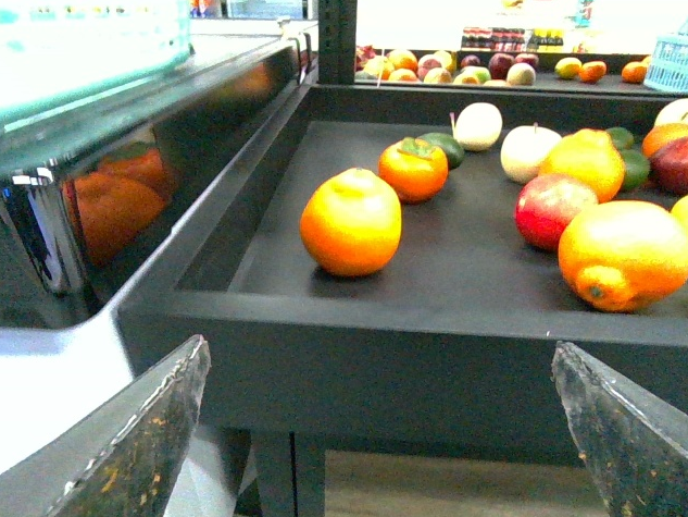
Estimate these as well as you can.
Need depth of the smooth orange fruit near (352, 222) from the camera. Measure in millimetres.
354
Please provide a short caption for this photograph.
Assorted fruit is arranged on a black display stand in front of a robotic gripper.
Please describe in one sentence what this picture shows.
The picture shows orange, red, pale and green fruits spread across a dark display tray, with two gripper fingers in the foreground and further produce and bottles in the background.
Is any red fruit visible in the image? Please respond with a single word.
Yes
